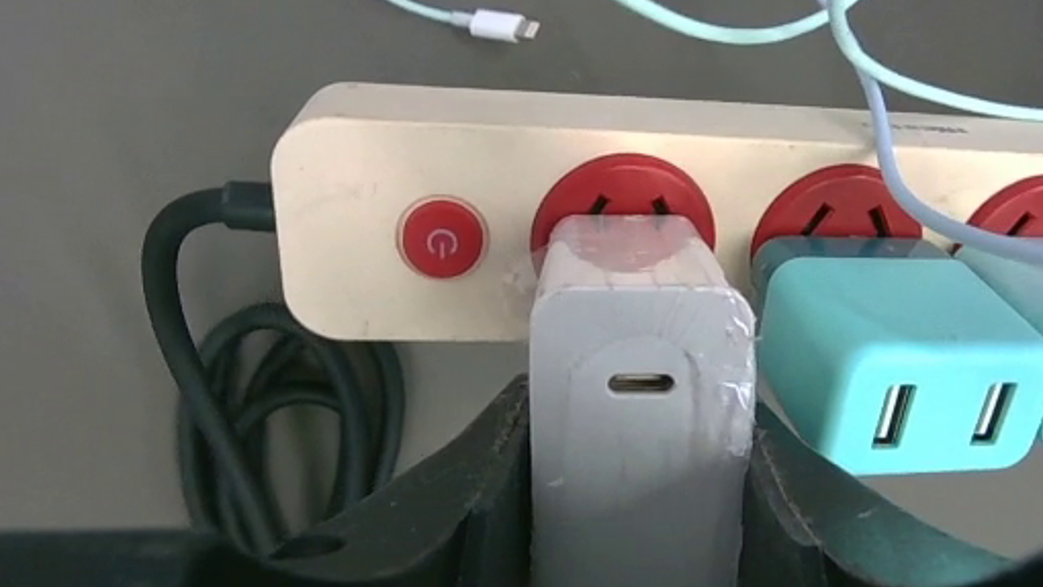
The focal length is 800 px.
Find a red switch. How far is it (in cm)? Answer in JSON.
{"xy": [440, 240], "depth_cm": 15.1}
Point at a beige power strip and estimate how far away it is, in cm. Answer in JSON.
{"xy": [784, 150], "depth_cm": 15.4}
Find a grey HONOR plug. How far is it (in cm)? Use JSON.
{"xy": [641, 457], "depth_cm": 10.7}
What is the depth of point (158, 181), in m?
0.238
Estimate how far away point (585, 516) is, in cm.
10.9
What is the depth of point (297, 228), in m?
0.149
